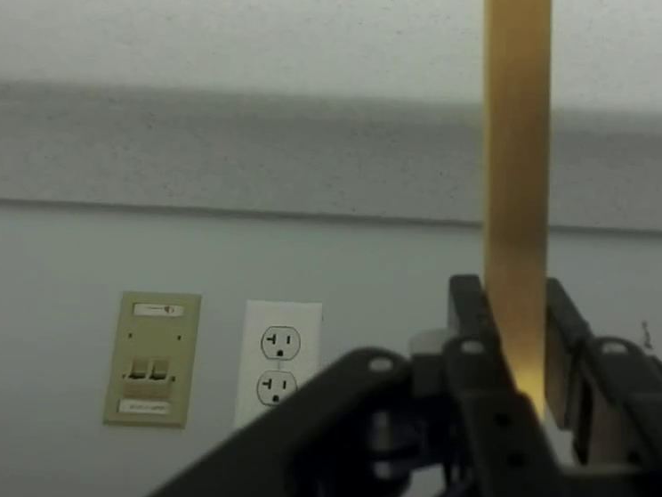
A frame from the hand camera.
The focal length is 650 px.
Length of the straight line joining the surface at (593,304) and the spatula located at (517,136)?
They're about 518 mm apart.
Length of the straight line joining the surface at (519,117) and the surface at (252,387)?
They're about 496 mm apart.
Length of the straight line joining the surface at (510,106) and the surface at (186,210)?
They're about 534 mm apart.
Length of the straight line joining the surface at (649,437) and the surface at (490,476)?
They're about 26 mm apart.
